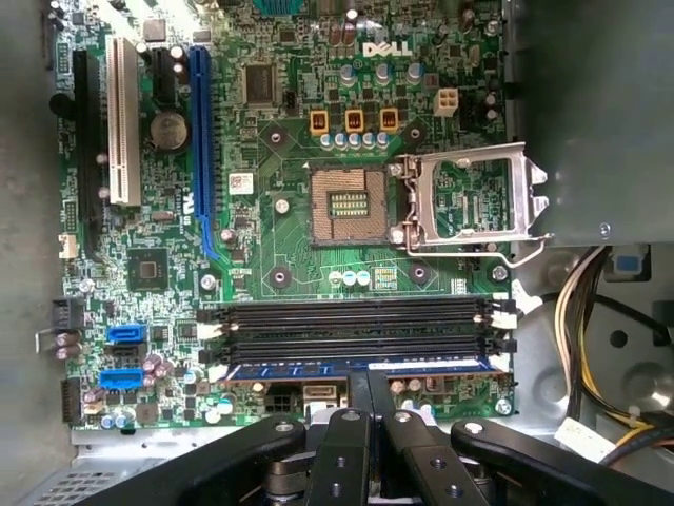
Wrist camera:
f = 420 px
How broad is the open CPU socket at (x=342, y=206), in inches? 1.6 inches
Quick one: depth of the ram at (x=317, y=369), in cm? 20.9 centimeters
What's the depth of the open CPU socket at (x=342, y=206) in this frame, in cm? 22.3 centimeters
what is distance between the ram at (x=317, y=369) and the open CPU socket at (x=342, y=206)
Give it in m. 0.086 meters
